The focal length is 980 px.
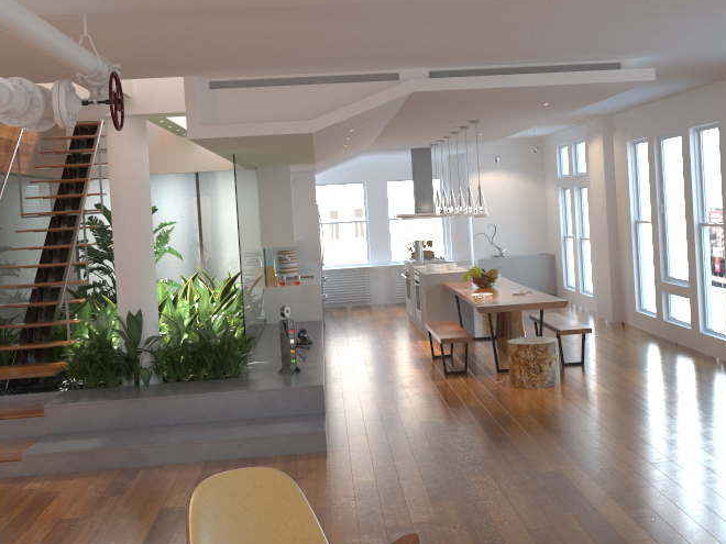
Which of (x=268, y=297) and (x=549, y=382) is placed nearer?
(x=549, y=382)

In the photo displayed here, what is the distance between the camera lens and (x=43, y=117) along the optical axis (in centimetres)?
437

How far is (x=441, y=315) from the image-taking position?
12175mm

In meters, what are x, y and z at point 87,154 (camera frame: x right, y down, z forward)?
(-3.02, -1.30, 10.83)

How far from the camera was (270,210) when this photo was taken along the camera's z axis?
11.8 meters

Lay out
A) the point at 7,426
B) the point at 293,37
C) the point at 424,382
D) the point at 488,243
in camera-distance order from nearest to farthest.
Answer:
the point at 293,37
the point at 7,426
the point at 424,382
the point at 488,243

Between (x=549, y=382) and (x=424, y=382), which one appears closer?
(x=549, y=382)

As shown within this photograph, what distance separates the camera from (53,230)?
31.9 feet

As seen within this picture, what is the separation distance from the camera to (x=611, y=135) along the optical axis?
12543mm

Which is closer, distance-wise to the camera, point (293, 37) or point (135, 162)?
point (293, 37)

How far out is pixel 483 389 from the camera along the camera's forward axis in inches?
348

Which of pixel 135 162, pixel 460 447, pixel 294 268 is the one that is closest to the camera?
pixel 460 447

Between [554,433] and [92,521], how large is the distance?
321 cm

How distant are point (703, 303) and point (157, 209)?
6201mm

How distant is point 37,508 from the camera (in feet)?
20.1

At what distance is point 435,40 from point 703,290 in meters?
5.41

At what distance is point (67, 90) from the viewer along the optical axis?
14.1 ft

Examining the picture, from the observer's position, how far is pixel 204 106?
7.03m

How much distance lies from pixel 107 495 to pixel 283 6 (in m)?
3.38

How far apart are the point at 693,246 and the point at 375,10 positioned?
6.25m

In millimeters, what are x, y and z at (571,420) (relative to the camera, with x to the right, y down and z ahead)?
(1589, 1130, 7420)

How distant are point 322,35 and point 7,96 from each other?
6.81ft

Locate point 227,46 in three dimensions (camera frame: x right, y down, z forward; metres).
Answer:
(-0.80, -1.33, 5.72)
